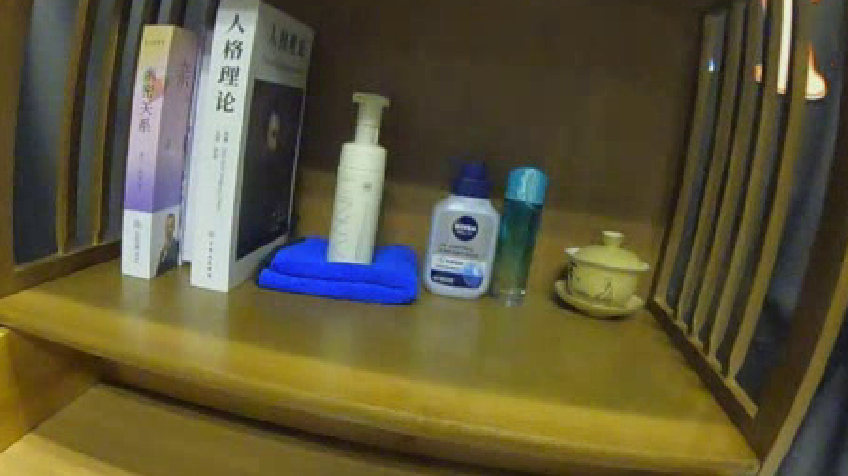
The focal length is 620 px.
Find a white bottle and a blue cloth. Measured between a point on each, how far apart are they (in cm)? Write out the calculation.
White bottle: at (358, 155), depth ≈ 54.5 cm
Blue cloth: at (299, 268), depth ≈ 51.3 cm
Gap in the image plane ≈ 12.7 cm
Depth gap = 54.5 - 51.3 = 3.2 cm
Straight-line distance = √(gap in the image plane² + depth gap²) = √(12.7² + 3.2²) = 13.1 cm
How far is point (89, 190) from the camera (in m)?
0.504
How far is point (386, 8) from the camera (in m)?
0.599
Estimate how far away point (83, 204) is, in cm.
50.6
